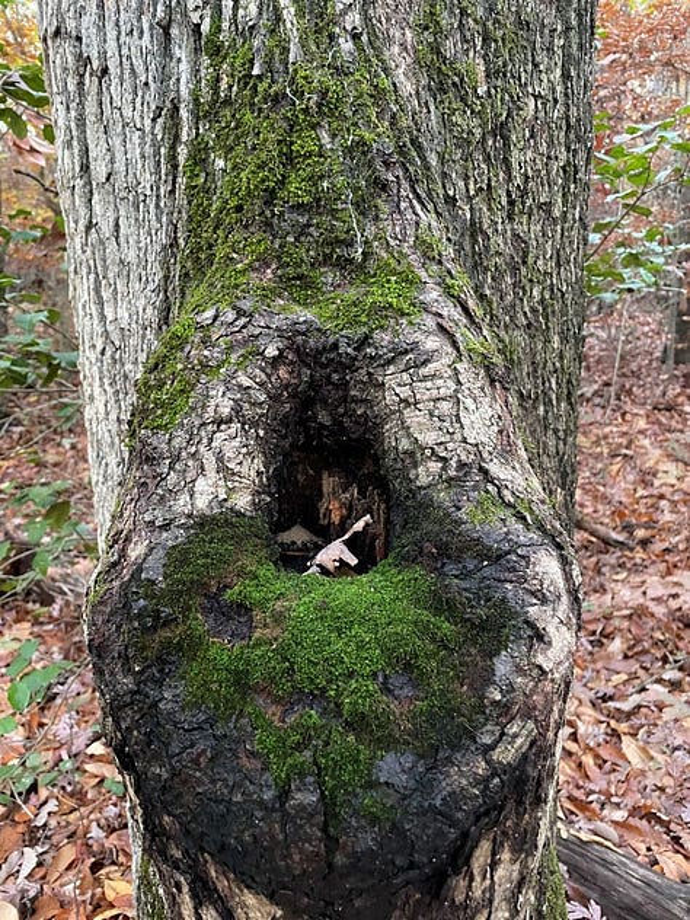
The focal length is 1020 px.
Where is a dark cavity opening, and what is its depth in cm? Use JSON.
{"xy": [332, 504], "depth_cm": 79.2}
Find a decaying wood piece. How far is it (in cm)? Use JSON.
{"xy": [338, 552], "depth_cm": 73.6}
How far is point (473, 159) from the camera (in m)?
0.88
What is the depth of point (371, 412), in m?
0.74
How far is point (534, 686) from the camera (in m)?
0.61
